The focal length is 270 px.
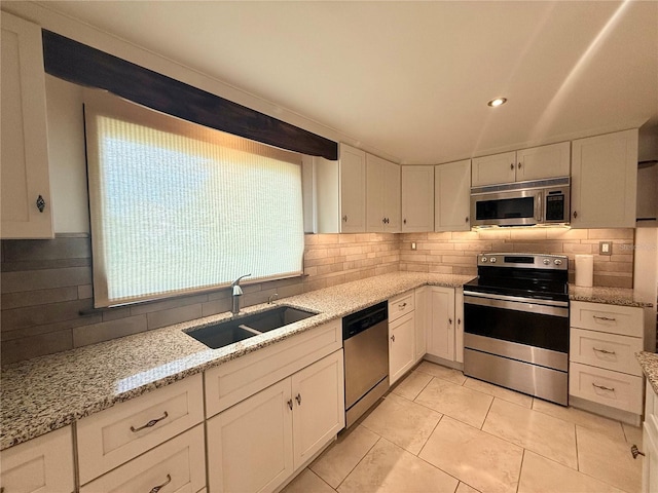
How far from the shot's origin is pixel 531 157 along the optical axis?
8.32ft

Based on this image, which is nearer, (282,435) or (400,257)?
(282,435)

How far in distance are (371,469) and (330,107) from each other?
2.38m

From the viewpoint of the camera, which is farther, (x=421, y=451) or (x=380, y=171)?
(x=380, y=171)

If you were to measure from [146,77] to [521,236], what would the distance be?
3.38 meters

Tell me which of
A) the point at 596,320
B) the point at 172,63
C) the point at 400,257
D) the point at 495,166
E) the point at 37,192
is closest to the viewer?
the point at 37,192

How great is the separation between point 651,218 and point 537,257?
0.81 metres

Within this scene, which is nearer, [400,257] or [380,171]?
[380,171]

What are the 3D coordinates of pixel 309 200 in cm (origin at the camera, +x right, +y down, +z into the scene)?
(-17, -42, 242)

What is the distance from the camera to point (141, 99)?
1.26 metres

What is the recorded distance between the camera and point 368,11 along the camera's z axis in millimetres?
1036

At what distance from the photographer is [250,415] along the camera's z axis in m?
1.30

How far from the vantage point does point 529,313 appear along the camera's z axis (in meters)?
2.29

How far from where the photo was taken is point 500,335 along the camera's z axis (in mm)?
2457

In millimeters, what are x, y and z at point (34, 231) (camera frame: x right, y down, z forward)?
(-1090, -55, 982)

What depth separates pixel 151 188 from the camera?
1474 millimetres

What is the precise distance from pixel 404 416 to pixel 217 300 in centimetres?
172

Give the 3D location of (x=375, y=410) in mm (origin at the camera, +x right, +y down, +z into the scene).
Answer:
(390, 1367, 2213)

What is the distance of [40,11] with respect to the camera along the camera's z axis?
1.00 meters

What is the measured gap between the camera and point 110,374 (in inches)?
40.6

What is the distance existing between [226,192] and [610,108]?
2709 millimetres

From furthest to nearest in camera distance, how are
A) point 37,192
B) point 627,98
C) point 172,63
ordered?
point 627,98, point 172,63, point 37,192

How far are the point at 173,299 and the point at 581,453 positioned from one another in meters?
2.80
